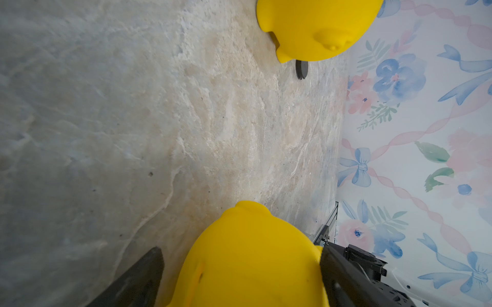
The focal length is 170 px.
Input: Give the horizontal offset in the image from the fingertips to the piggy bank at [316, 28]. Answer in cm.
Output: 6.3 cm to the right, more or less.
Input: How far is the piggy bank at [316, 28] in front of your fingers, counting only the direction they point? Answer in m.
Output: I'd say 0.113 m.
